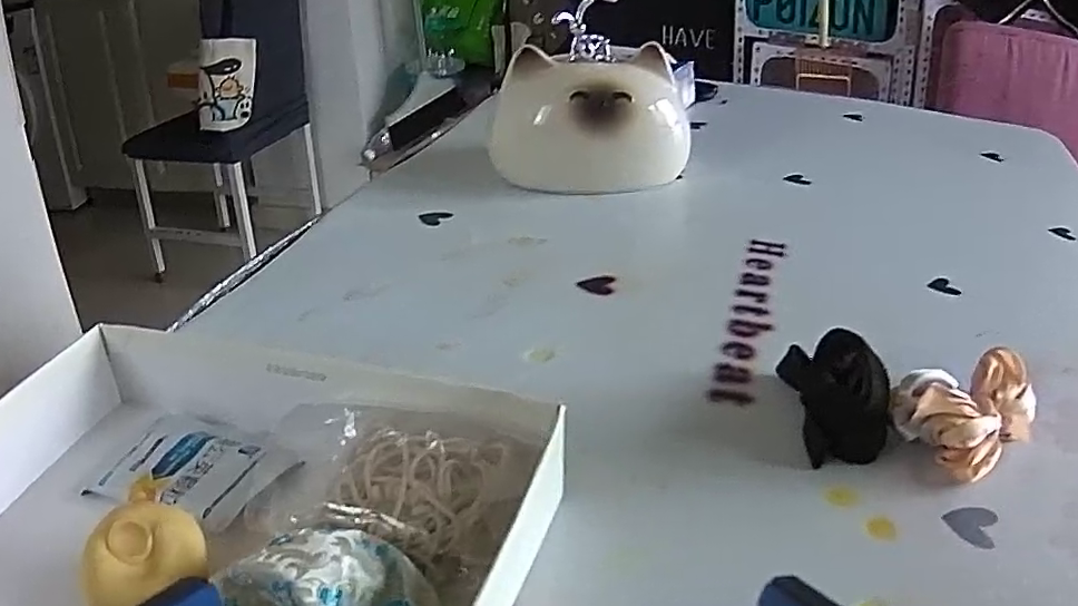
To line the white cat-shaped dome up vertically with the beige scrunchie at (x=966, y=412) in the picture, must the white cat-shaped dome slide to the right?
Yes.

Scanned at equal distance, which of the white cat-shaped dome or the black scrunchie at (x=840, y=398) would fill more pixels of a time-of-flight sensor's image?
The white cat-shaped dome.

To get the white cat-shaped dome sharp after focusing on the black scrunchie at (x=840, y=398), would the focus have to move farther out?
Yes.

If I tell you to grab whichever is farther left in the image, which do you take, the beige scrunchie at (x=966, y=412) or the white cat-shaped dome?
The white cat-shaped dome.

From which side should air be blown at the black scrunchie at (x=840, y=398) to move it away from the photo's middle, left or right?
Left.

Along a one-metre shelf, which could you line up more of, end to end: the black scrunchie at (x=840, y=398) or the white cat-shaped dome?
The black scrunchie.

